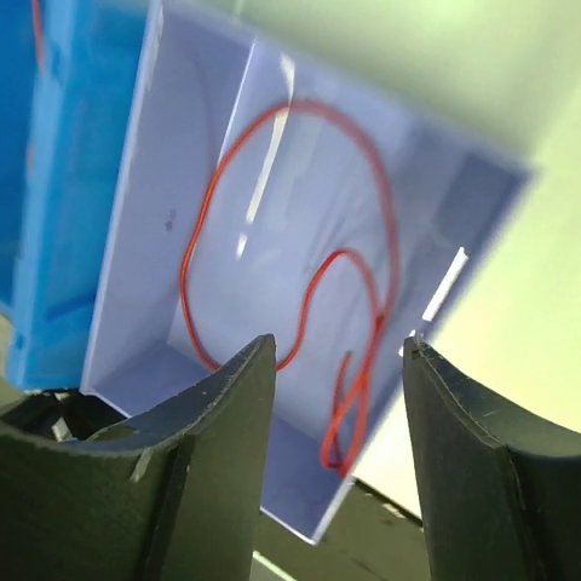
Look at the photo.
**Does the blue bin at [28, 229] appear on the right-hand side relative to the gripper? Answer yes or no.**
no

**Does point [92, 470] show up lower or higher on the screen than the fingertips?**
lower

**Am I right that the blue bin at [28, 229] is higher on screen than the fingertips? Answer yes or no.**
yes

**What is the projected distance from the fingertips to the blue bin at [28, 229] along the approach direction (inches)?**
around 2.7 inches

